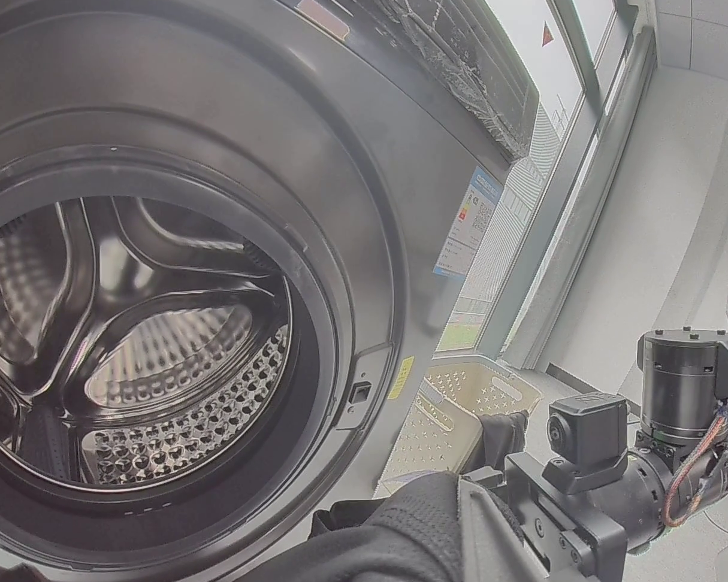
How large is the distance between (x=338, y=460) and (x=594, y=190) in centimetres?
214.0

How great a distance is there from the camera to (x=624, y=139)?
154.3 centimetres

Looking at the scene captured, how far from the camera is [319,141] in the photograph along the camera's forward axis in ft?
0.599

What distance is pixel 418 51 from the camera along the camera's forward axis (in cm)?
17.5

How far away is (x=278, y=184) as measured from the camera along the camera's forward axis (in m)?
0.184

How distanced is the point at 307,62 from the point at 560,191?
1.932 meters

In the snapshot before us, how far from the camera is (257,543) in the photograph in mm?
284

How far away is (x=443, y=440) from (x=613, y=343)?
186.8cm

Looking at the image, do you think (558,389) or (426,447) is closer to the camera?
(426,447)

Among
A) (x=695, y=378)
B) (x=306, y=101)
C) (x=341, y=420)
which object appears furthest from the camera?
(x=341, y=420)

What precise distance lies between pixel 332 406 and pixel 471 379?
74.2cm

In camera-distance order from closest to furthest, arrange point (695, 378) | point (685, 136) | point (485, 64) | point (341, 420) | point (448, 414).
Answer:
point (695, 378) → point (485, 64) → point (341, 420) → point (448, 414) → point (685, 136)

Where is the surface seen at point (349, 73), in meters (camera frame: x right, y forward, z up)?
(-0.014, 0.165, 0.126)

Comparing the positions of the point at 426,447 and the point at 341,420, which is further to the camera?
the point at 426,447

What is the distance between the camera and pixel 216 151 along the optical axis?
0.156 meters

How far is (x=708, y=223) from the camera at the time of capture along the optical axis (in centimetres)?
127.9

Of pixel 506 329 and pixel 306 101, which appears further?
pixel 506 329

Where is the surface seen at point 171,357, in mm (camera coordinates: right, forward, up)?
(-313, 472, -98)

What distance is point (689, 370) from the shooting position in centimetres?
9.9

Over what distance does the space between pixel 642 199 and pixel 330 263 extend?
7.755 ft

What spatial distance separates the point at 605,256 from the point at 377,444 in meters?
2.148

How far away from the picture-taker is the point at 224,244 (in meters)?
0.466

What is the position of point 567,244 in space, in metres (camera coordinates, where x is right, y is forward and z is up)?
(1.259, 1.682, 0.324)
